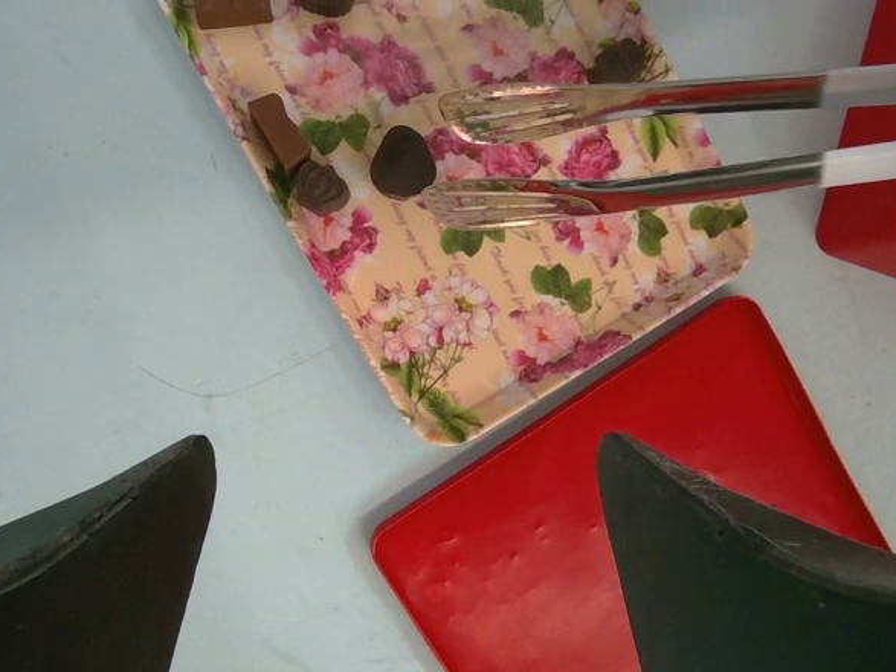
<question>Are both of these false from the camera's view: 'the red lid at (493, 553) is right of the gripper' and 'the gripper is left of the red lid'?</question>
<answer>no</answer>
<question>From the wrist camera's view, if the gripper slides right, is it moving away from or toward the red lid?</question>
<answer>toward</answer>
